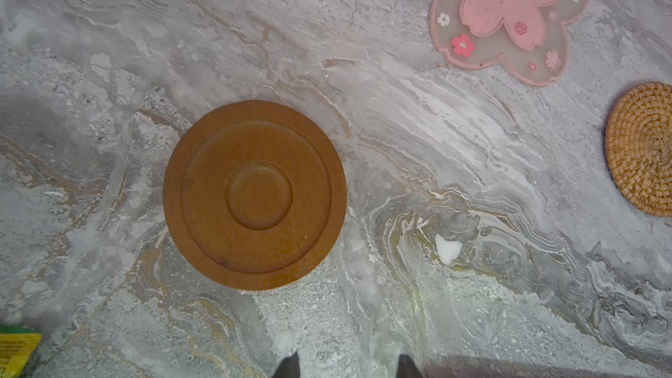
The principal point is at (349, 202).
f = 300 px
**Question:** Estimate the offset from the camera to the woven rattan disc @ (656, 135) in meters, expressed along x right, y down, z forward.
**Answer:** (0.261, -0.052, 0.251)

